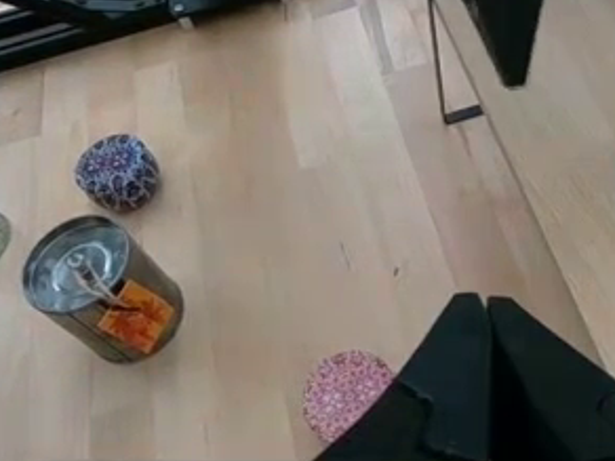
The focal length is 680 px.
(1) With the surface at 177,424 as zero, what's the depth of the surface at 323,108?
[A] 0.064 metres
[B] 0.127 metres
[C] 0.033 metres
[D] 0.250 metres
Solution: [B] 0.127 metres
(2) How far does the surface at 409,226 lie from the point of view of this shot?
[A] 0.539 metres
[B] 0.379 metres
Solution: [A] 0.539 metres
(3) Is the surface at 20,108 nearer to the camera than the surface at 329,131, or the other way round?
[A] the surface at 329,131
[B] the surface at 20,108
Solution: [A] the surface at 329,131
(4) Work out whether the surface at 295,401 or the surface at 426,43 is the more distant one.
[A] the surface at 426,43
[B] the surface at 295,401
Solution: [A] the surface at 426,43
